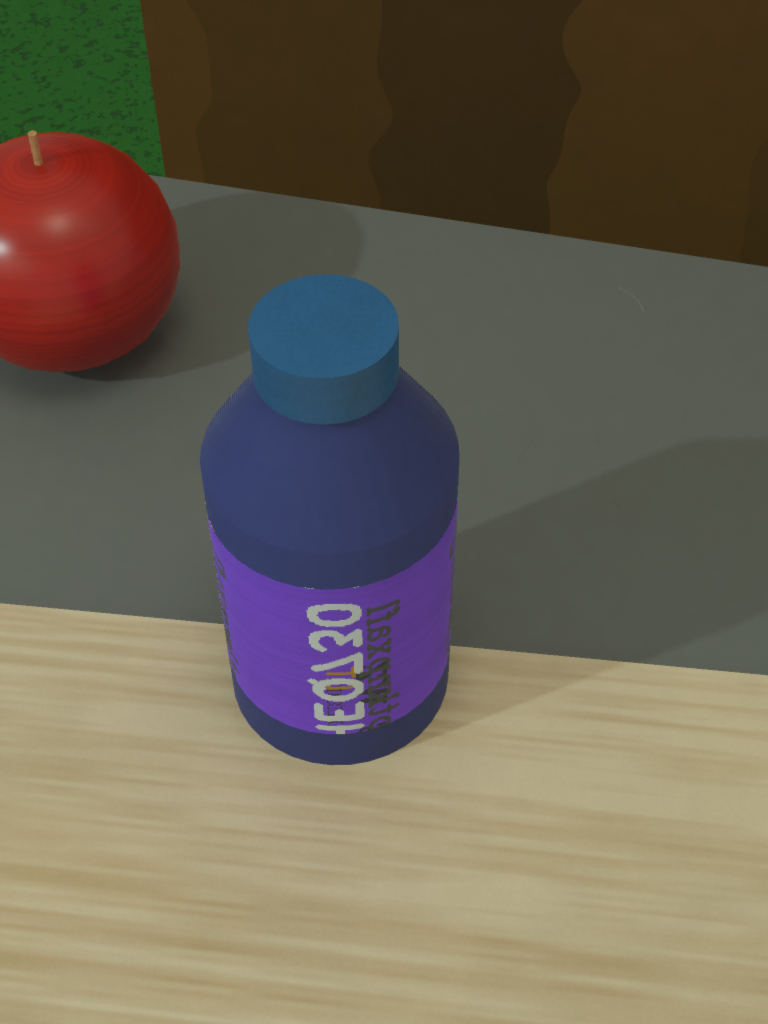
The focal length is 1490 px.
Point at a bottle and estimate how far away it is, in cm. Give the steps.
Location: (333, 527)
Endpoints: (207, 514), (456, 524)
Span in the image = √((456 − 207)² + (524 − 514)²) = 249 px
True span ≈ 5.5 cm
Distance from the camera = focal length × true span ÷ span in the image = 1490 × 5.5 ÷ 249 = 32.9 cm
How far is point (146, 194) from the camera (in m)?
0.436
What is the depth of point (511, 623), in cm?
40.5
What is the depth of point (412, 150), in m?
0.755
